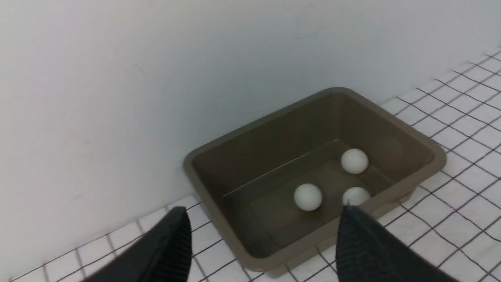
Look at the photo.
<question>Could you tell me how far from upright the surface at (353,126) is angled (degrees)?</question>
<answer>7</answer>
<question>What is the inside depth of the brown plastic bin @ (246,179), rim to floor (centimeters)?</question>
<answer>9.3</answer>
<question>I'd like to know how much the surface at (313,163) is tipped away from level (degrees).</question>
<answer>0</answer>
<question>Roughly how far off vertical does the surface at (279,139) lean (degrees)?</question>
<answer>5</answer>
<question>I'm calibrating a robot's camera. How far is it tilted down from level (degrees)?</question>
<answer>40</answer>
